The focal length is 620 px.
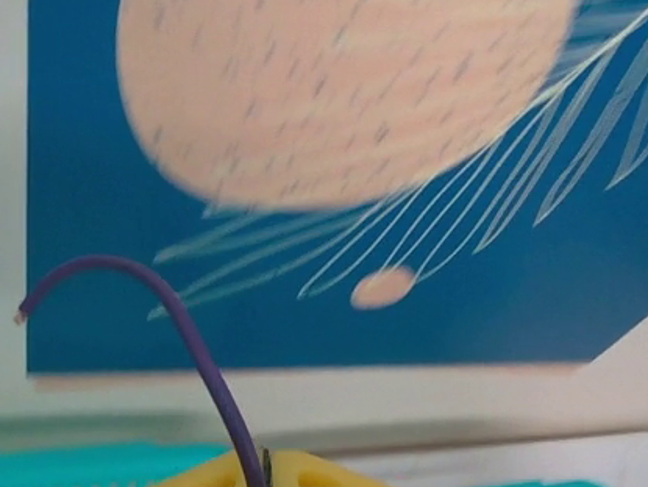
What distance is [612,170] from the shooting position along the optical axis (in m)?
0.323

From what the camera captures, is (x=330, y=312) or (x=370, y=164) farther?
(x=330, y=312)

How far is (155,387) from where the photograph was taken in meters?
0.373

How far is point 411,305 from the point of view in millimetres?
373

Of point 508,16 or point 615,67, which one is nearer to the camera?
point 508,16

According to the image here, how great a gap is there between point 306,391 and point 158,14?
29.2 cm

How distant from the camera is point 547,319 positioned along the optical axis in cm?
42.9

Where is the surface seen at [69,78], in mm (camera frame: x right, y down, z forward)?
(-88, -57, 205)

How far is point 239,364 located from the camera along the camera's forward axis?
14.84 inches

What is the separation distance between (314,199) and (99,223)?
0.317 feet

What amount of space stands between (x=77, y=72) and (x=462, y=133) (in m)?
0.162

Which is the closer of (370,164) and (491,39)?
(491,39)

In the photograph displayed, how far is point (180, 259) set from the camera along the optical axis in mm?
290

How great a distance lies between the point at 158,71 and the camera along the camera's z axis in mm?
213

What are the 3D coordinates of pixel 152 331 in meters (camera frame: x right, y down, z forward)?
(-0.094, 0.048, 0.329)

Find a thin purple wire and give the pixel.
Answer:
(205, 356)

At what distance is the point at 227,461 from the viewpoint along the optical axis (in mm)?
85

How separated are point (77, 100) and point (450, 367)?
1.080ft
